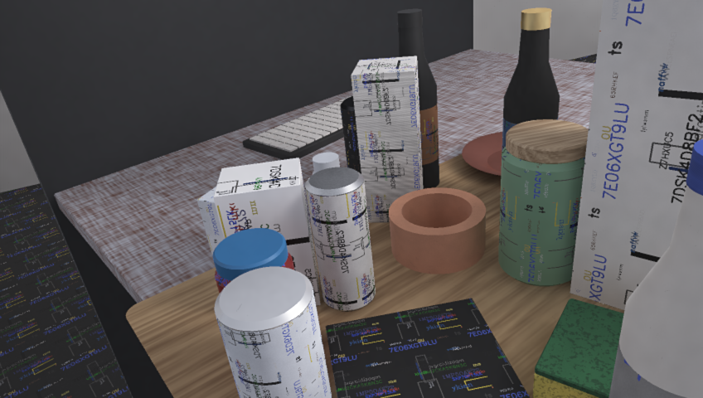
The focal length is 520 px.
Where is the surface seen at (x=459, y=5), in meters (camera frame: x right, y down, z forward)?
(0.275, -0.493, 1.328)

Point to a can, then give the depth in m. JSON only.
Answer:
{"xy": [341, 237], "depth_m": 0.463}

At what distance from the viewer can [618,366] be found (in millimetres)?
285

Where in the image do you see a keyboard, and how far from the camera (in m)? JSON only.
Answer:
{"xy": [300, 134], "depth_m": 0.911}

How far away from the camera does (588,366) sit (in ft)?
1.23

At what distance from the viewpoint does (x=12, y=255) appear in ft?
7.99

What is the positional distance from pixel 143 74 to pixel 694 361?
0.86 m

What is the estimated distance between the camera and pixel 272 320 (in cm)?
32.3

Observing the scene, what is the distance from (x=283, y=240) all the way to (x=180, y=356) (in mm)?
166

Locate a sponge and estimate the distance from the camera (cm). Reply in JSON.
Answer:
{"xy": [579, 353], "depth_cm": 38.8}

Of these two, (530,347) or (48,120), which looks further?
(48,120)

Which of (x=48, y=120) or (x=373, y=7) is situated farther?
(x=373, y=7)

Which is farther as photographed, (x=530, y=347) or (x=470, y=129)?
(x=470, y=129)

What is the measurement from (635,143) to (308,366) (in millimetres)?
296

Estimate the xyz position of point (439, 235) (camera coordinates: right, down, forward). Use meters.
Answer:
(0.088, 0.036, 0.522)

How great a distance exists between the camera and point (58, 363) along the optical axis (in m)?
1.75

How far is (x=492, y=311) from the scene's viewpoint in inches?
19.14

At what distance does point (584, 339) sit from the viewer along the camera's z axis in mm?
400

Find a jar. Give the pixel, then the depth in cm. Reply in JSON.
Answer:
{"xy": [540, 200], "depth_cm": 46.1}

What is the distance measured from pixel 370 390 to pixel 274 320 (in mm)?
129

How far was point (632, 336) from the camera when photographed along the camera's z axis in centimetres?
26.4
